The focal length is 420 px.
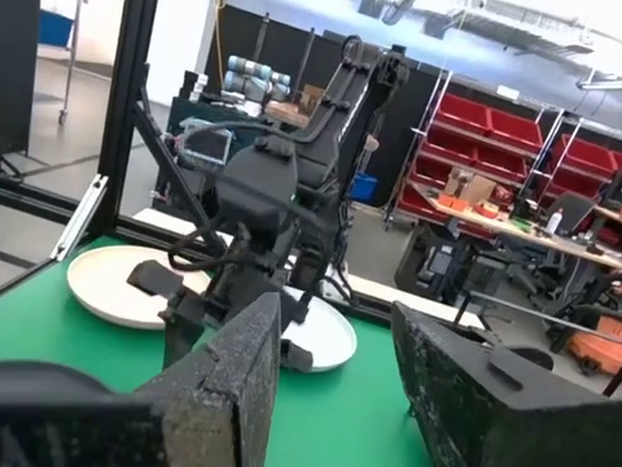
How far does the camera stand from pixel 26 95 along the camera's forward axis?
288.7 cm

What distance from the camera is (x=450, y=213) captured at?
9.117 feet

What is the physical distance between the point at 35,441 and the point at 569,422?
5.4 cm

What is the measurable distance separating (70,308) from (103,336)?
0.209 feet

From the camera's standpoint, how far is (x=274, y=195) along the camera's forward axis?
32.7cm

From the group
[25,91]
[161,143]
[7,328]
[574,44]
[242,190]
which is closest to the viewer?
[242,190]

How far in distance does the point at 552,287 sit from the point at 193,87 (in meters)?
3.165

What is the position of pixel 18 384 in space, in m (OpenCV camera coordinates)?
(-0.255, 0.132, 0.349)

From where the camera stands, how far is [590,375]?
2.663m

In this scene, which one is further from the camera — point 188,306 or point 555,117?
point 555,117

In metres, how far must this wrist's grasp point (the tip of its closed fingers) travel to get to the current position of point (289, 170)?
0.245

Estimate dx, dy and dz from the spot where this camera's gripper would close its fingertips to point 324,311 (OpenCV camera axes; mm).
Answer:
(15, 101, 533)

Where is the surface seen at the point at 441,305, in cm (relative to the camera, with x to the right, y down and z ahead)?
(26.0, 14.5, 85.7)

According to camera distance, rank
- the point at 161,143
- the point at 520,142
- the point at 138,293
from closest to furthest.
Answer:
1. the point at 138,293
2. the point at 161,143
3. the point at 520,142

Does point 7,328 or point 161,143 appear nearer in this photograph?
point 7,328

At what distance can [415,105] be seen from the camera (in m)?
3.704

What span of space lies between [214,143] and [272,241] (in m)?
2.249

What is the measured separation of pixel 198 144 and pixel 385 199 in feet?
6.593

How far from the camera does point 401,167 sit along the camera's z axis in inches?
151.63

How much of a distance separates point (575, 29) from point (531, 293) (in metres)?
2.629

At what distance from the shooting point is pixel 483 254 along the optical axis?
2794mm

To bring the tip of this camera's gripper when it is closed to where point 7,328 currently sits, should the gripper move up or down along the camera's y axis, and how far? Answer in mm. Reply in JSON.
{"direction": "down", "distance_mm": 81}

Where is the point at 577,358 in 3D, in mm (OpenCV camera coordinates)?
(1716, 809, 2784)

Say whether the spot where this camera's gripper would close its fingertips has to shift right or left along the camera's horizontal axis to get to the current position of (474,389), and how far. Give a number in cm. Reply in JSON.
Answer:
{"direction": "right", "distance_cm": 2.1}

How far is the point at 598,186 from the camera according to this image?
3.804 m

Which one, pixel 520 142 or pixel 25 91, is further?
pixel 520 142

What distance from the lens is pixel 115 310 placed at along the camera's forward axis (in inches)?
19.88
